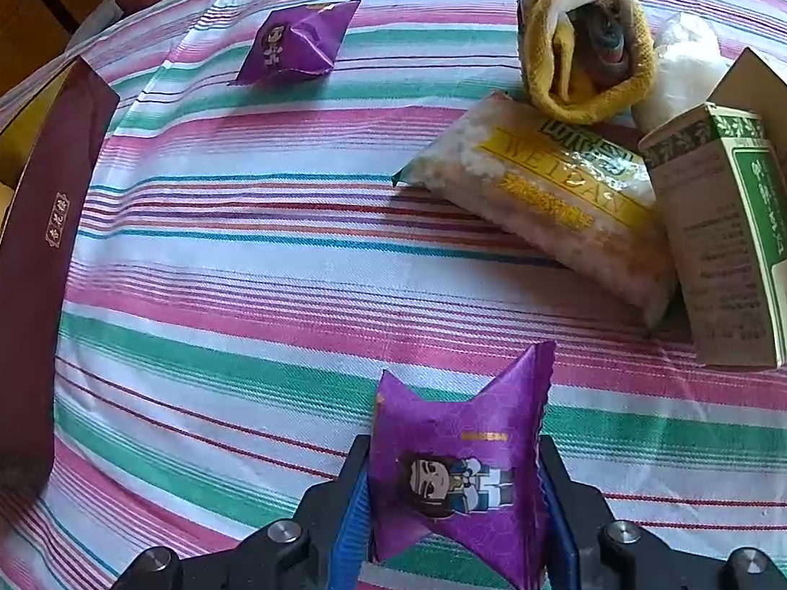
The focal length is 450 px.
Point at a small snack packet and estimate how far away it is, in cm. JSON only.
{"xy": [555, 185], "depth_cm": 13.1}
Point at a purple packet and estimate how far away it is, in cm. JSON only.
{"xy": [451, 468], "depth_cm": 9.4}
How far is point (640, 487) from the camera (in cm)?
11.9
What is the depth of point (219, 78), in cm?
20.8
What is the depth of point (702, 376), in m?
0.13
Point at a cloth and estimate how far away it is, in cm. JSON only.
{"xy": [251, 273], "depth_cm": 15.9}
